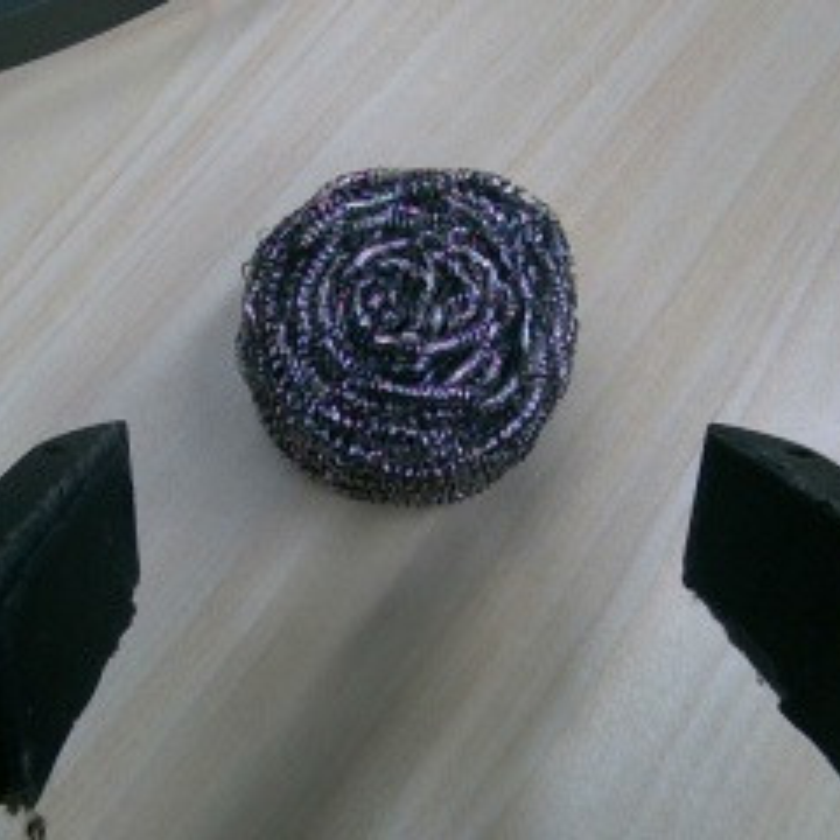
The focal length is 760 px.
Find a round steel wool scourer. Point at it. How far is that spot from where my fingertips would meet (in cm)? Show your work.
Where the fingertips would meet: at (411, 470), depth ≈ 11.4 cm
Round steel wool scourer: at (411, 299), depth ≈ 11.8 cm
Ahead = object depth - fingertip depth = 11.8 - 11.4 = 0.4 cm
Right of the fingertips ≈ 0.0 cm
Down from the fingertips ≈ -2.6 cm
Straight-line distance = √(ahead² + right² + down²) = √(0.4² + 0.0² + (-2.6)²) = 2.6 cm
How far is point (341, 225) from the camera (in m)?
0.125
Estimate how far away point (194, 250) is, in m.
0.166
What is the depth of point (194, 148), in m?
0.174
